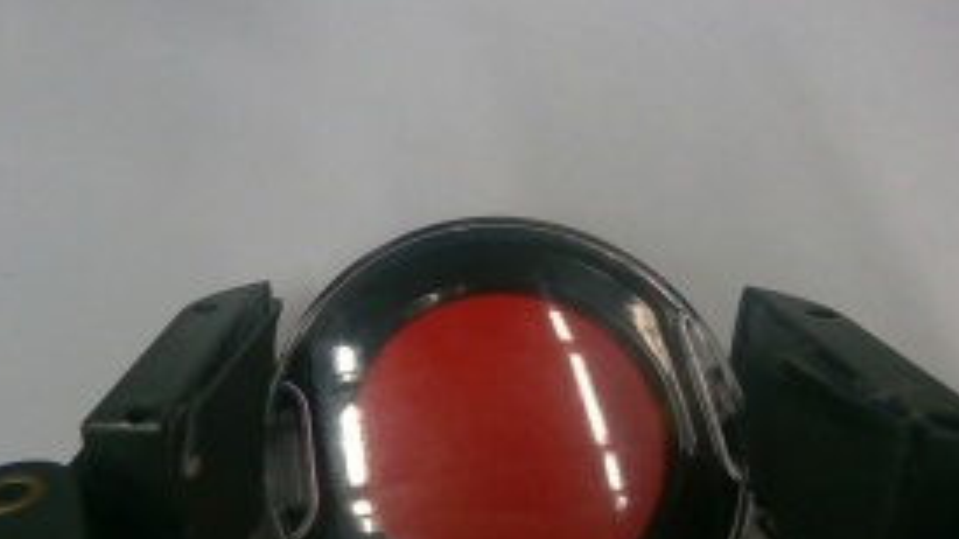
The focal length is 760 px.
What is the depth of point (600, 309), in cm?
10.3
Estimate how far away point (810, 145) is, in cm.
12.7
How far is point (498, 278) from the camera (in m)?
0.106
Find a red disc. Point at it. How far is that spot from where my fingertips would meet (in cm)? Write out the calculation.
Where the fingertips would meet: at (486, 344), depth: about 11.2 cm
Red disc: at (512, 418), depth: about 9.6 cm
Forward = object depth - fingertip depth = 9.6 - 11.2 = -1.6 cm
Right of the fingertips: about 0.2 cm
Down from the fingertips: about 0.8 cm
Distance = sqrt(forward^2 + right^2 + down^2) = sqrt((-1.6)^2 + 0.2^2 + 0.8^2) = 1.8 cm
